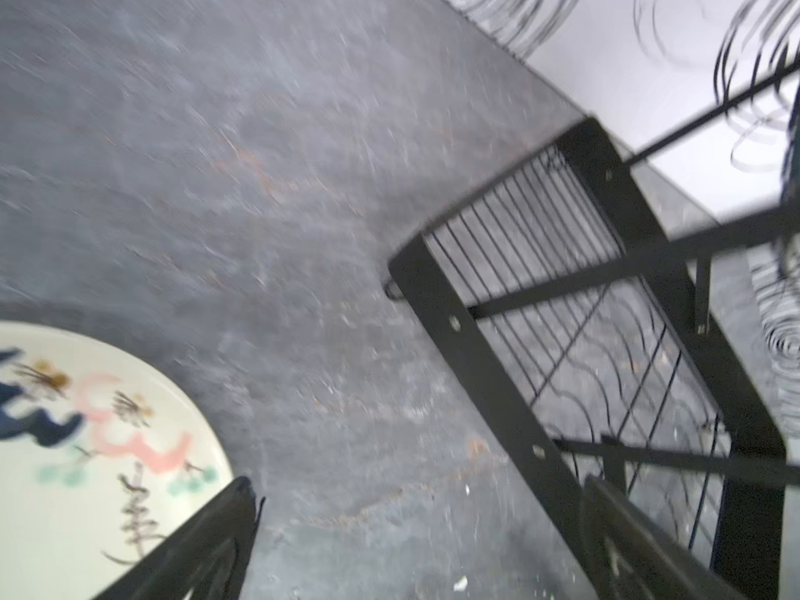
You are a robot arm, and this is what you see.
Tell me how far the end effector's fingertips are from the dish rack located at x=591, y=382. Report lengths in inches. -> Approximately 12.0 in
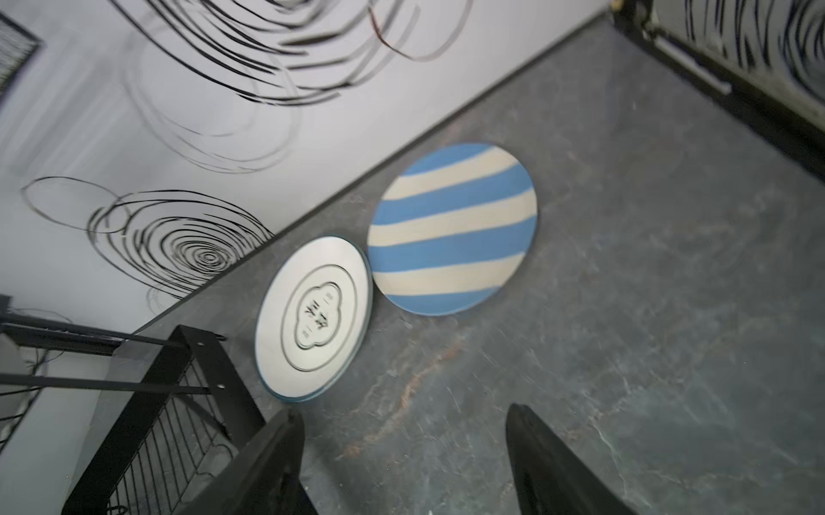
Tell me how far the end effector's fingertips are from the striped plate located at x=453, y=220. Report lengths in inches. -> Approximately 10.0 in
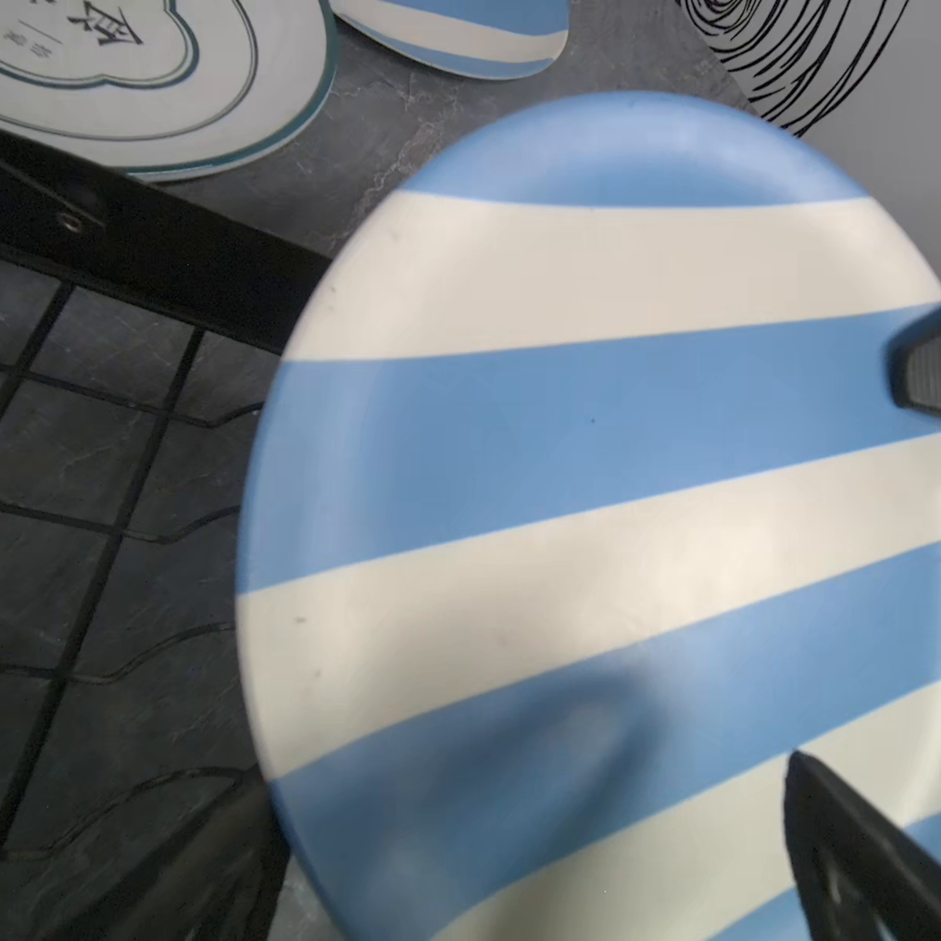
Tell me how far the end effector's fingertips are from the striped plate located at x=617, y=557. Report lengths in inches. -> Approximately 1.7 in
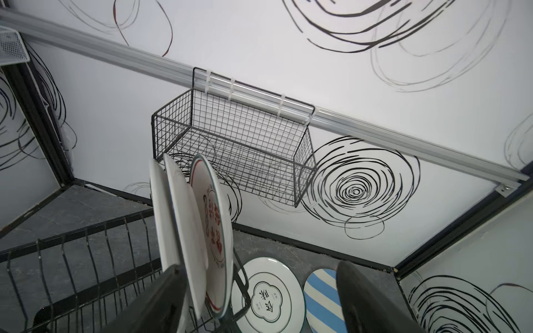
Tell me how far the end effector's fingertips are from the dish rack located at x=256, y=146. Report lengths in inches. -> Approximately 15.3 in
